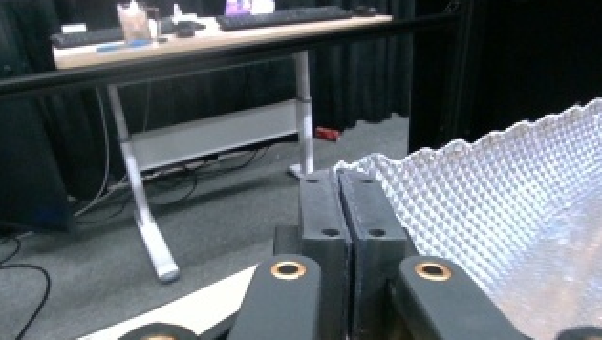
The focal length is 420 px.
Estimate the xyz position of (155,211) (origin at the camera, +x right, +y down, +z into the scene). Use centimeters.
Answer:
(-61.3, 17.4, 173.4)

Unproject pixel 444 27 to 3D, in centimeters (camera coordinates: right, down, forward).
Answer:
(44.2, -43.9, 129.7)

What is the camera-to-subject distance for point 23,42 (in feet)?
5.033

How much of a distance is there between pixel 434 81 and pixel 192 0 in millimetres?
958

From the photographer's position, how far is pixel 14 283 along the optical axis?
1359mm

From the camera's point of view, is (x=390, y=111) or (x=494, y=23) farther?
(x=390, y=111)

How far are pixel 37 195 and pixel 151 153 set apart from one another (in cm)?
39.5

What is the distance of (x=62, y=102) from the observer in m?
1.627

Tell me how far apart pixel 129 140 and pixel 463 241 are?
1.441m

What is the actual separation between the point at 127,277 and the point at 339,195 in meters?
1.440

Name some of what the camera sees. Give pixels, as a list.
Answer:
- cloth (549,201)

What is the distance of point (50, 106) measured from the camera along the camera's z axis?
161.2 centimetres

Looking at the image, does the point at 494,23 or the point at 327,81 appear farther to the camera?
the point at 327,81

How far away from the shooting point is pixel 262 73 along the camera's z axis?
2018 mm

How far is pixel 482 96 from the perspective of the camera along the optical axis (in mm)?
1492

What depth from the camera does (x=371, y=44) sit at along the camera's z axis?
93.73 inches

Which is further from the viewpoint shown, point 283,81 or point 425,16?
point 283,81

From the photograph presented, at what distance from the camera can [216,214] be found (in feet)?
5.536
